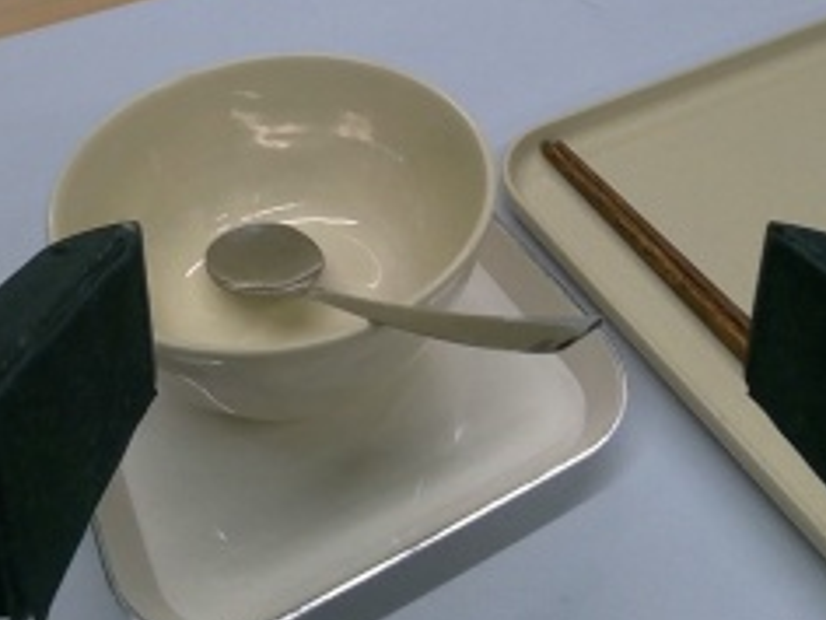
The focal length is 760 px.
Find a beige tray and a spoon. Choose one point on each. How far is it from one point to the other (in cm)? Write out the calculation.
Beige tray: pixel (260, 513), depth ≈ 20.9 cm
Spoon: pixel (264, 260), depth ≈ 24.7 cm
Offset across the image ≈ 6.8 cm
Depth offset = 24.7 - 20.9 = 3.8 cm
Distance = √(offset across the image² + depth offset²) = √(6.8² + 3.8²) = 7.8 cm
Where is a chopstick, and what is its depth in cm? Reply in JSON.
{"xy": [698, 292], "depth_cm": 25.0}
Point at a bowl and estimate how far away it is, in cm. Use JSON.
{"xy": [316, 141], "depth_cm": 26.0}
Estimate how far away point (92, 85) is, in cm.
36.0
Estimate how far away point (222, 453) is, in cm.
22.2
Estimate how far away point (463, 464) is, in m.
0.217
